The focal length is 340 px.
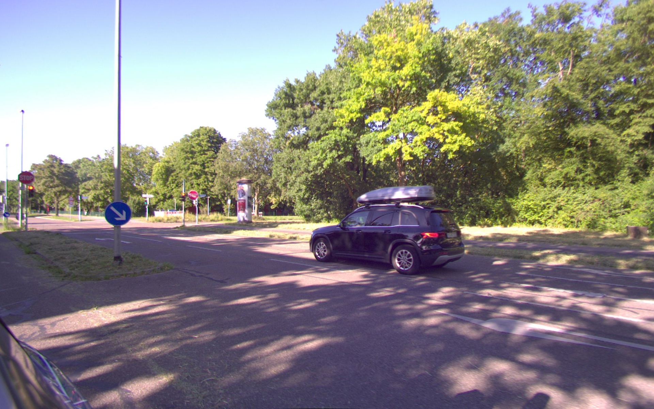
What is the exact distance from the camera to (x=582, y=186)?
22.0 meters

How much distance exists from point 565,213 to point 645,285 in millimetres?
14872

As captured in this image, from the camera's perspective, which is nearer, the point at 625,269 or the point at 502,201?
the point at 625,269

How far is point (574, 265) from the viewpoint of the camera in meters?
9.48

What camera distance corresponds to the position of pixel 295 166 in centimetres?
2328

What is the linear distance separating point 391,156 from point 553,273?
14.5 metres

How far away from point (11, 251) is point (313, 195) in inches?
840

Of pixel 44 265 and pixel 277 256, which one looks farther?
pixel 277 256

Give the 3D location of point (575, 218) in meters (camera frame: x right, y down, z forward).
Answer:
(14.66, 0.83, 19.62)

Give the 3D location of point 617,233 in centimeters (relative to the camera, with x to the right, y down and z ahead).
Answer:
(1411, 142, 1625)

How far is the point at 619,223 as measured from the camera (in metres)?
17.5

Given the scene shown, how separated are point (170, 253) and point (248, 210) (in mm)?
20418

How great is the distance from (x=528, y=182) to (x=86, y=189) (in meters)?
71.2

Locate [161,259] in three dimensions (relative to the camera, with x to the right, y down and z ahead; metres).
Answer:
(-4.89, 1.67, 10.40)

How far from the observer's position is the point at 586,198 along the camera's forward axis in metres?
19.9

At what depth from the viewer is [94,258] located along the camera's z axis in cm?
927

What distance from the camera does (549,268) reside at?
893 centimetres

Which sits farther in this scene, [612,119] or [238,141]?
[238,141]

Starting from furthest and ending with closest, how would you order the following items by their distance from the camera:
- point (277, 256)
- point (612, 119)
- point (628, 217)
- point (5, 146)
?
point (5, 146)
point (612, 119)
point (628, 217)
point (277, 256)

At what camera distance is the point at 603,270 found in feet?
28.4

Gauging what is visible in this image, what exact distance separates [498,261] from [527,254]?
1792 millimetres

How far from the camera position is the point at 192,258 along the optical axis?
10406 millimetres

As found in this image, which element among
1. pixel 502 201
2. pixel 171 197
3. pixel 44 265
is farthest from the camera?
pixel 171 197
